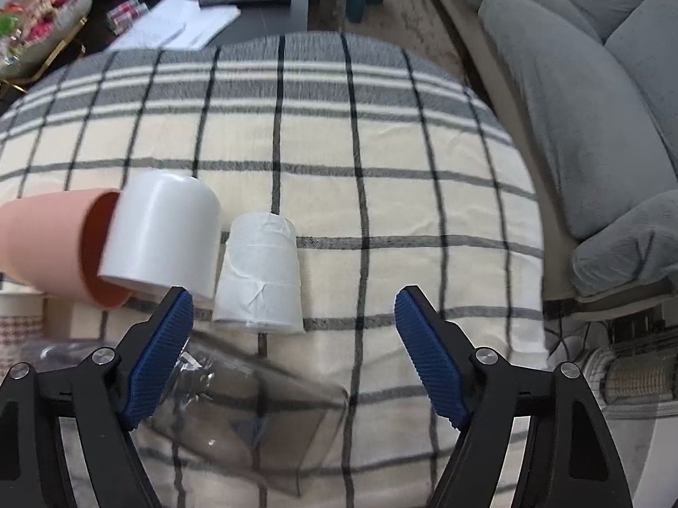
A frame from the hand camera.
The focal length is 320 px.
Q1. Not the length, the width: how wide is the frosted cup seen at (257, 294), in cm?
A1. 4.3 centimetres

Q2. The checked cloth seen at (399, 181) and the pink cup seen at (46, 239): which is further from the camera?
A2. The checked cloth

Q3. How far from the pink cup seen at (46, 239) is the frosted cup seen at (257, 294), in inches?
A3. 4.9 inches

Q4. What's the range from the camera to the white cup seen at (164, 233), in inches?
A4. 6.0 inches

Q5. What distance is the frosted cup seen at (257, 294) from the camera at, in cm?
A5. 15.8 centimetres

